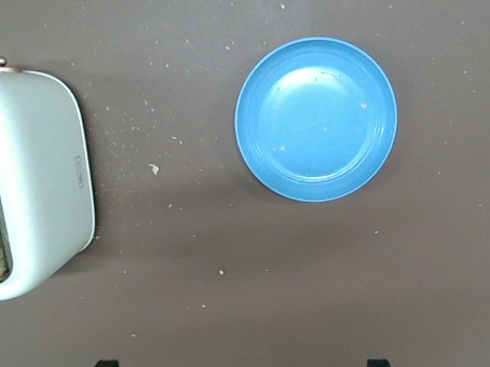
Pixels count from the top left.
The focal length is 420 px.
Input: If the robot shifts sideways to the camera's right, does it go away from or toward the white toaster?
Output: Away from
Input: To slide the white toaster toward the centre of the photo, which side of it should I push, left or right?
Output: Left
